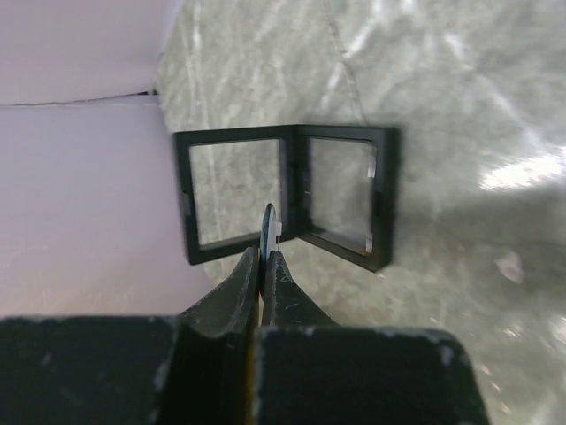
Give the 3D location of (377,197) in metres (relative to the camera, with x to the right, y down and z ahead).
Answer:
(0.046, -0.009, 0.166)

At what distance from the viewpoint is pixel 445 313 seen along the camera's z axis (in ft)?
0.508

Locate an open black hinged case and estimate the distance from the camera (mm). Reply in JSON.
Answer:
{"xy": [381, 199], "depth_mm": 164}

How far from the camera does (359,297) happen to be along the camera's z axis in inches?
7.82

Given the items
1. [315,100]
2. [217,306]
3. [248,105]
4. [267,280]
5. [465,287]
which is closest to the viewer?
[217,306]

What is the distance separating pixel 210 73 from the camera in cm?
29.8

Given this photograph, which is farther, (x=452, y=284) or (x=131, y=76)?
(x=131, y=76)

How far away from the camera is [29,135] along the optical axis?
0.383m

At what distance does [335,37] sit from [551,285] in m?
0.145

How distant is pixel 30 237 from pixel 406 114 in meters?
0.396

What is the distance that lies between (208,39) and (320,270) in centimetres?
21.3

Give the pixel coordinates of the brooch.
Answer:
(270, 228)

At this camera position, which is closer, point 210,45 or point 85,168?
point 210,45

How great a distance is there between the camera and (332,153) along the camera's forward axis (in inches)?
7.57

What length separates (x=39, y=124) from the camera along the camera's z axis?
1.280 ft

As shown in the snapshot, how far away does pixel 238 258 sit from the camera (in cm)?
32.0

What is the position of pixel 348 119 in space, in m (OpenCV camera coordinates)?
(0.034, -0.050, 0.180)

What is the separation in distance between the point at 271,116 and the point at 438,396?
8.75 inches

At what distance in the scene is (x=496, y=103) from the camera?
0.122 metres
